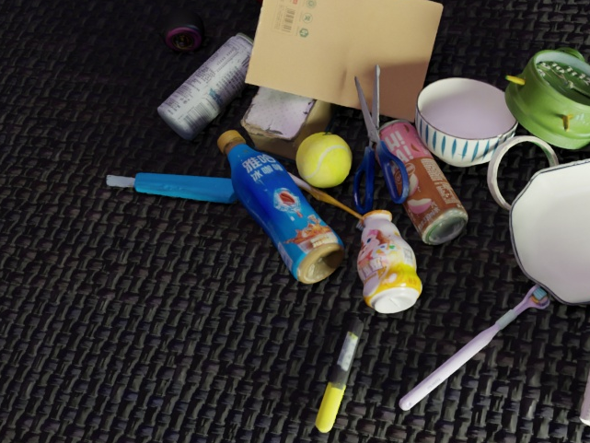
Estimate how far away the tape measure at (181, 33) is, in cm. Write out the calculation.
Edge pixels: (184, 9), (184, 52)
True size across the line of sight ≈ 5.8 cm
Size in the image = 52 - 9 = 43 px
Focal length ≈ 840 px
Depth = focal length * true size / size in the image = 840 * 5.8 / 43 = 113.3 cm
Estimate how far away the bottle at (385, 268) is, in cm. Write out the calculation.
Edge pixels: (373, 210), (397, 312)
True size across the line of sight ≈ 11.2 cm
Size in the image = sqrt((397 - 373)^2 + (312 - 210)^2) = 105 px
Depth = focal length * true size / size in the image = 840 * 11.2 / 105 = 89.6 cm
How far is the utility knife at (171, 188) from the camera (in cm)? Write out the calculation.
Edge pixels: (106, 181), (233, 191)
True size across the line of sight ≈ 15.6 cm
Size in the image = sqrt((233 - 106)^2 + (191 - 181)^2) = 127 px
Depth = focal length * true size / size in the image = 840 * 15.6 / 127 = 103.2 cm
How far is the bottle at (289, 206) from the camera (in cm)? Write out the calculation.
Edge pixels: (223, 132), (330, 274)
True size across the line of sight ≈ 20.3 cm
Size in the image = sqrt((330 - 223)^2 + (274 - 132)^2) = 178 px
Depth = focal length * true size / size in the image = 840 * 20.3 / 178 = 95.8 cm
